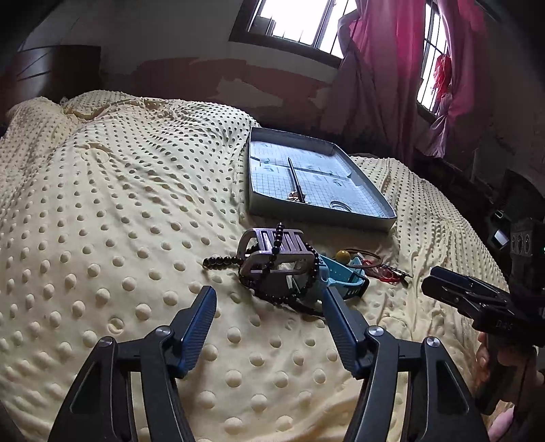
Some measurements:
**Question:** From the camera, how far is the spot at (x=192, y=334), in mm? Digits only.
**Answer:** 79

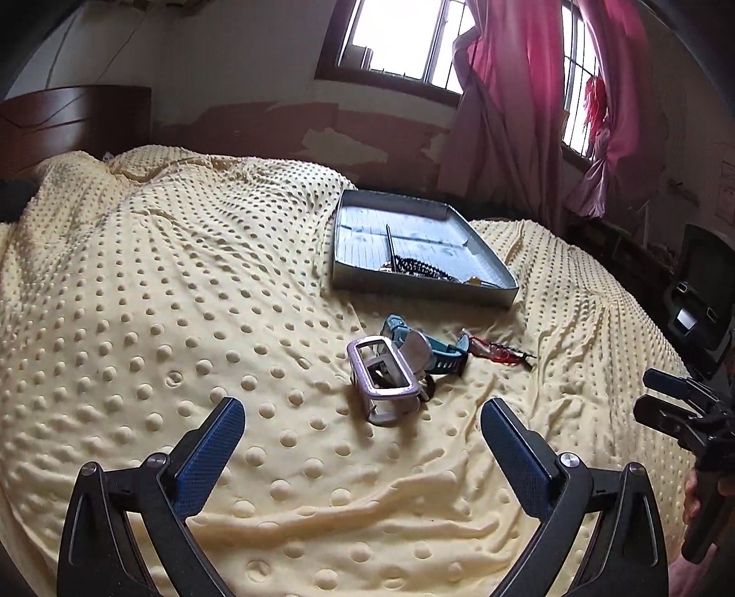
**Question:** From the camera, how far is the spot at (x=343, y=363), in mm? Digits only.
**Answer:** 214

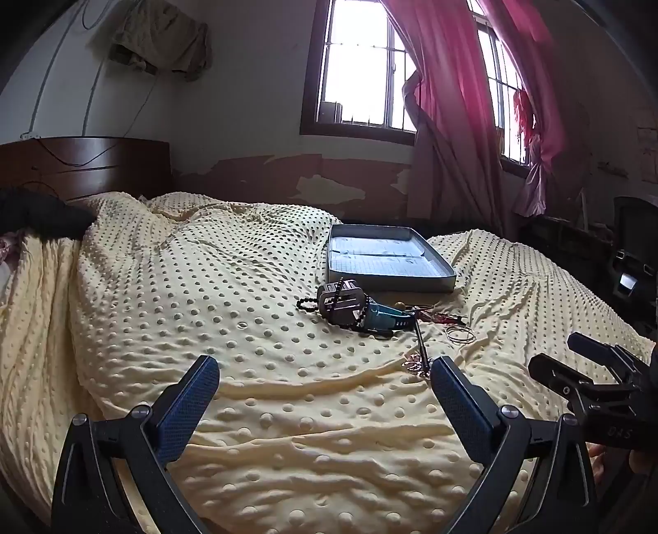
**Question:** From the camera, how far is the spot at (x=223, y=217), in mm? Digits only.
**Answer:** 679

